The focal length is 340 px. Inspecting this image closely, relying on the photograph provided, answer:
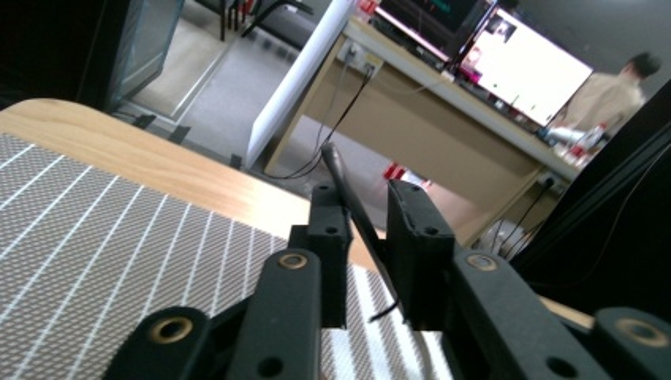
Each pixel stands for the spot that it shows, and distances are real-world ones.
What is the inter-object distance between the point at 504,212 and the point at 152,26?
181.0 cm

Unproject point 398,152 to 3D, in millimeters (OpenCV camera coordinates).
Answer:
(286, -168, 1555)

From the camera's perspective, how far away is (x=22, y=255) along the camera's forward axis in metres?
0.125

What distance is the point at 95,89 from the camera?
1.014m

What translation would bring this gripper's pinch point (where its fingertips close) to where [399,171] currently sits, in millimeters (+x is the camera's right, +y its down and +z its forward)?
(432, -131, 2231)

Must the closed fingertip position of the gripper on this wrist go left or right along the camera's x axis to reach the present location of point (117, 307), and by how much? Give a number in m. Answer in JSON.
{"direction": "left", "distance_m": 0.092}

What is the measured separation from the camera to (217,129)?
5.396 ft

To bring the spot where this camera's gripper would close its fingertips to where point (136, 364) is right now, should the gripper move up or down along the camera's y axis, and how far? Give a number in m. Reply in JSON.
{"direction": "down", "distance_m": 0.017}

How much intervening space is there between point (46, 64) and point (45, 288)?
109.4 cm

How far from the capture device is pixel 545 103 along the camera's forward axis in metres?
1.810

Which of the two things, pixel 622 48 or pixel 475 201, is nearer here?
pixel 475 201

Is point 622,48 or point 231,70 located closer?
point 231,70

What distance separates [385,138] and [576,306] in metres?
0.998

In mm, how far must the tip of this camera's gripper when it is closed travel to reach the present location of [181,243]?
103

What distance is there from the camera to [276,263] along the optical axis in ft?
0.229

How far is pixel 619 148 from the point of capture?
1260 mm

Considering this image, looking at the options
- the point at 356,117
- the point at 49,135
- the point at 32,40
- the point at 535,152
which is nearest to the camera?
the point at 49,135

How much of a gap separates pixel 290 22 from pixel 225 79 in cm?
145.5

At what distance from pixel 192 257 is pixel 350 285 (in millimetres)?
95

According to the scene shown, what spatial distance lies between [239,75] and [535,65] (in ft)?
5.929

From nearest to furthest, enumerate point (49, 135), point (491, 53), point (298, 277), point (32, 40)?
point (298, 277), point (49, 135), point (32, 40), point (491, 53)

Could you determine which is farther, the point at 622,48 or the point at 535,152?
the point at 622,48

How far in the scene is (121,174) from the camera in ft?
0.597

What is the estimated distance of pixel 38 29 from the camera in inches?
33.38

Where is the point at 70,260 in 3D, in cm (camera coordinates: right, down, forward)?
(-10.3, 2.8, 13.3)

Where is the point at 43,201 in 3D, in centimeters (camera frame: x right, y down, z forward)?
(-12.5, 0.5, 14.6)

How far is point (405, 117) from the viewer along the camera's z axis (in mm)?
1460
